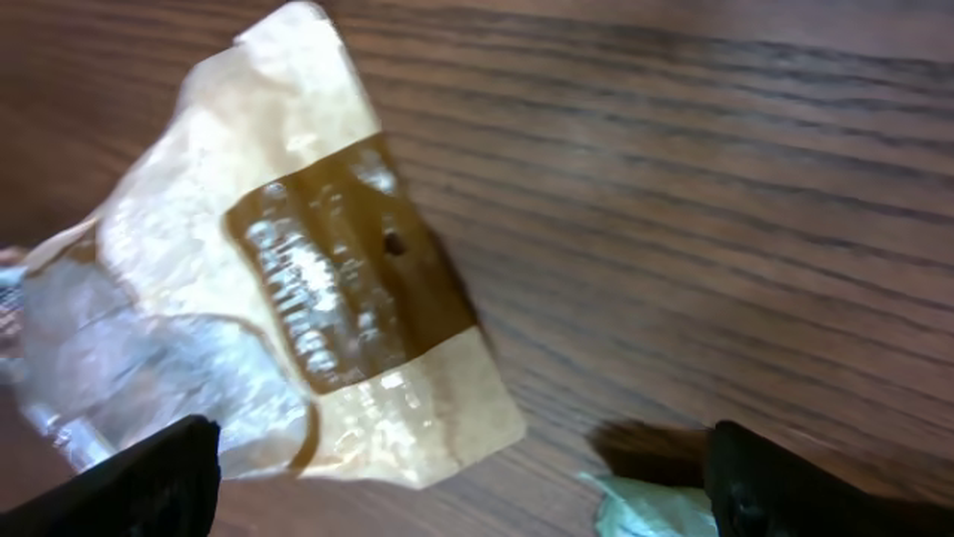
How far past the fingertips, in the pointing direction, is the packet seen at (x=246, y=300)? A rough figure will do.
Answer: The packet seen at (x=246, y=300): 8 centimetres.
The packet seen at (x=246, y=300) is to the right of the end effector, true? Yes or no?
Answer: no
